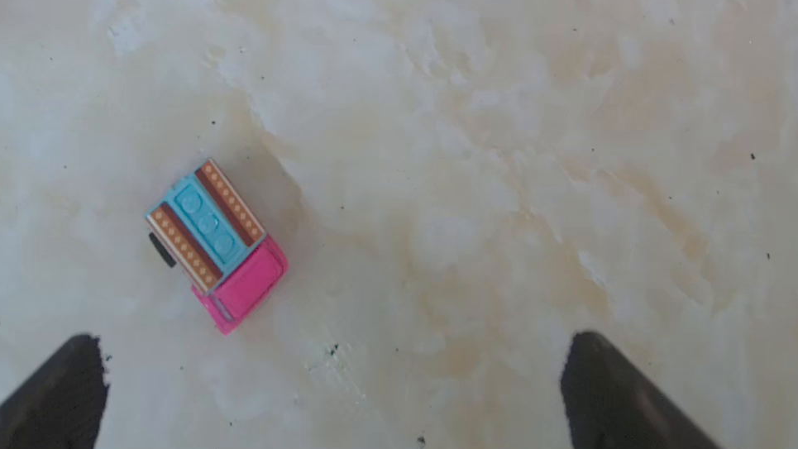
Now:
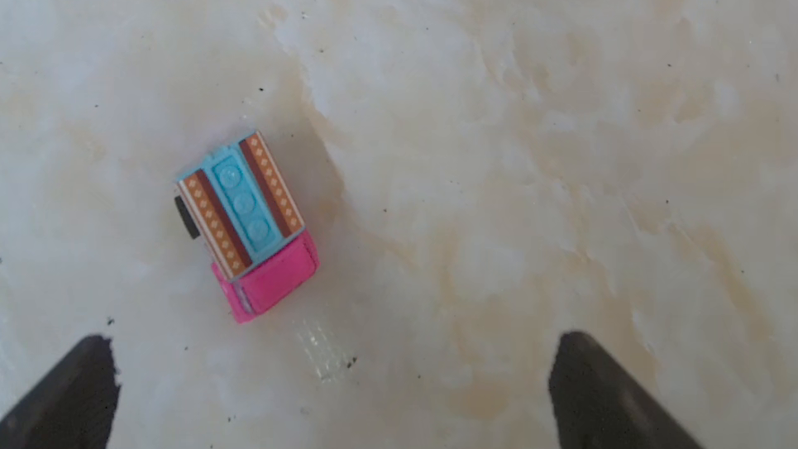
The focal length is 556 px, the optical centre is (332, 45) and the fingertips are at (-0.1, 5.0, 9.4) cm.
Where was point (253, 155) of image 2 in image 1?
[209, 180]
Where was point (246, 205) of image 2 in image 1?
[209, 225]
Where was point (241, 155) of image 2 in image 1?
[198, 182]
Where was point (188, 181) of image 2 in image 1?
[155, 214]
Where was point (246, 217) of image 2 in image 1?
[211, 236]
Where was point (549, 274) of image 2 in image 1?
[499, 235]
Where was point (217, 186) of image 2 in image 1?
[181, 214]
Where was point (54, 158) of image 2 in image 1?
[34, 220]
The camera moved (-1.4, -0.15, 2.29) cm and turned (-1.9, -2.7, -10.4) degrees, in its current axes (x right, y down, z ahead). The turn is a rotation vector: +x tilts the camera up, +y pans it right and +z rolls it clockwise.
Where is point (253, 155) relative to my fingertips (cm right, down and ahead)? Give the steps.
Match in image 1: (209, 180)
Lens distortion: small
With the camera's turn undone = (209, 180) rotated by (1.9, 2.7, 10.4) degrees = (217, 138)
Shift in x = 217 - 253 = -36 px
Pixels from centre = 217 - 332 = -115 px
Depth = (focal length * move right - pixels from centre * move ahead) / shift = (556 * (-1.4) - (-115) * 2.29) / (-36) = (-778.4 - (-263.35)) / (-36) = -515.05 / (-36) = 14.3 cm
Right of the camera = (x - centre x) * depth / focal length = (253 - 332) * 14.3 / 556 = -2.0 cm
Down from the camera = (y - centre y) * depth / focal length = (155 - 45) * 14.3 / 556 = 2.8 cm
Offset = (right, down, depth) - fingertips = (-2.0, 2.8, 14.3) - (-0.1, 5.0, 9.4) = (-1.9, -2.2, 4.9) cm
Would closing now pinch that exact spot? no
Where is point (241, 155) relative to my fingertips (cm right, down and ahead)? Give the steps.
Match in image 1: (198, 182)
Lens distortion: small
With the camera's turn undone = (198, 182) rotated by (1.9, 2.7, 10.4) degrees = (206, 138)
Shift in x = 206 - 241 = -35 px
Pixels from centre = 206 - 332 = -126 px
Depth = (focal length * move right - pixels from centre * move ahead) / shift = (556 * (-1.4) - (-126) * 2.29) / (-35) = (-778.4 - (-288.54)) / (-35) = -489.86 / (-35) = 14.0 cm
Right of the camera ~ -2.3 cm
Down from the camera ~ 2.6 cm
Offset = (right, down, depth) - fingertips = (-2.3, 2.6, 14.0) - (-0.1, 5.0, 9.4) = (-2.2, -2.4, 4.6) cm
Would closing now pinch that exact spot? no
